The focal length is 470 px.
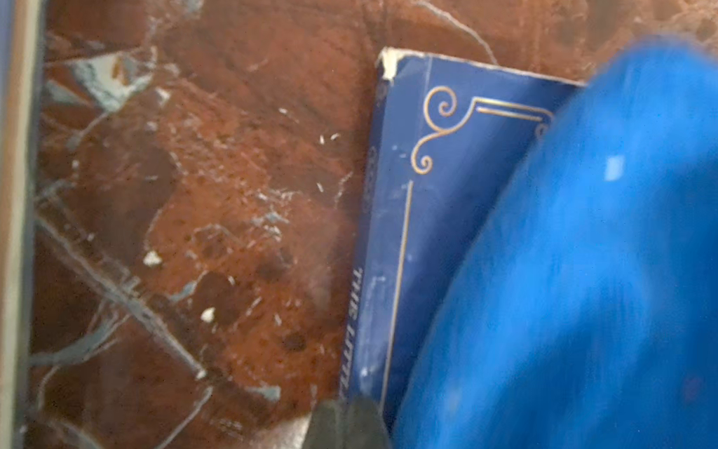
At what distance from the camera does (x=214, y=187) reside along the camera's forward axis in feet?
0.309

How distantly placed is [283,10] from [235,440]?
0.085 metres

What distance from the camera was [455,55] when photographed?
10.4cm

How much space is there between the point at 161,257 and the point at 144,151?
0.065 ft

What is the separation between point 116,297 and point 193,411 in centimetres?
2.8

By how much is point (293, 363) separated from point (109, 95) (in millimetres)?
64

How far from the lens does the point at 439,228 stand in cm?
9.9

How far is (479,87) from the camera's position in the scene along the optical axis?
0.095 meters

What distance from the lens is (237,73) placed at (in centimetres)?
9.1

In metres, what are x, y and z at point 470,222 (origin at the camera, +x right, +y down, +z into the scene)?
(0.023, -0.001, 0.100)

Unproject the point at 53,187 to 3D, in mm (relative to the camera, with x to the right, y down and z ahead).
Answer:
(-56, -7, 85)

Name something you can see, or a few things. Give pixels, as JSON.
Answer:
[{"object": "cloth", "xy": [697, 320]}]

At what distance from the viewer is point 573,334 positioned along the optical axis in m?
0.104

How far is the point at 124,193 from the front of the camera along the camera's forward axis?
89 mm

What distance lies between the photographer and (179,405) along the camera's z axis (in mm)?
101
